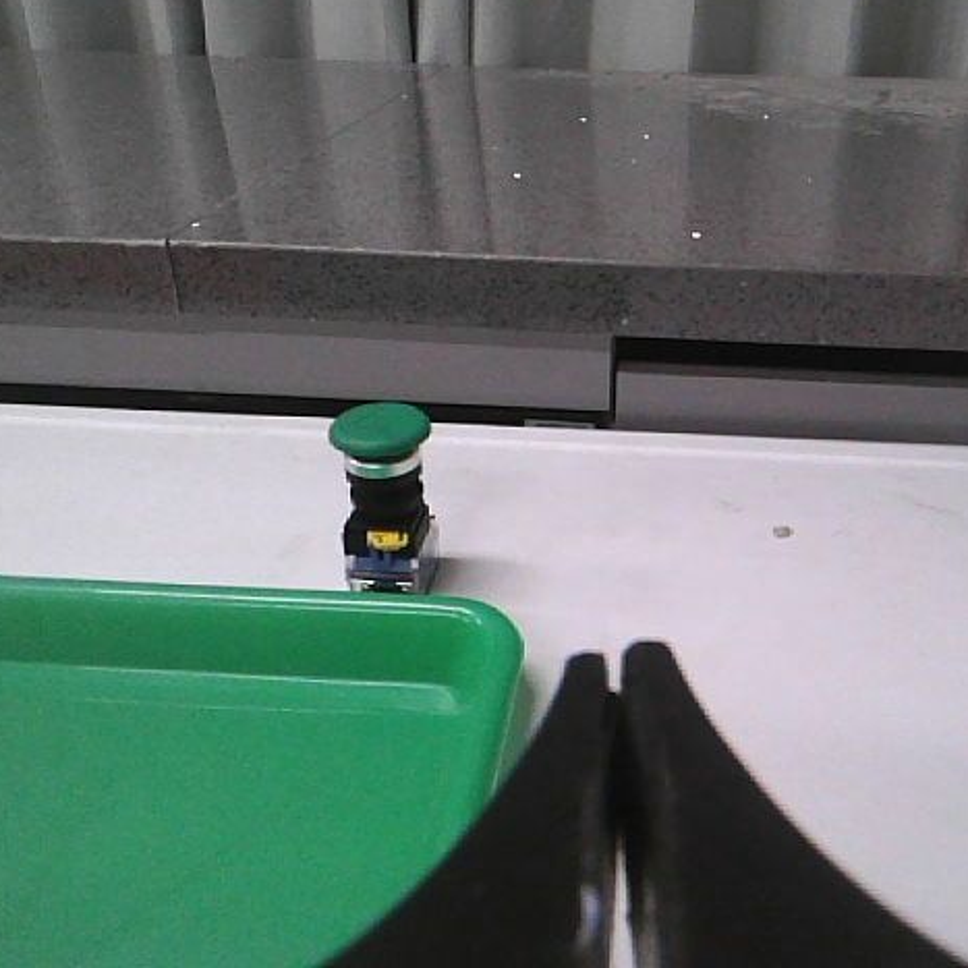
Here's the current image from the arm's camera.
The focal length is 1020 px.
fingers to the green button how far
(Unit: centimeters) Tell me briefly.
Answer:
29 centimeters away.
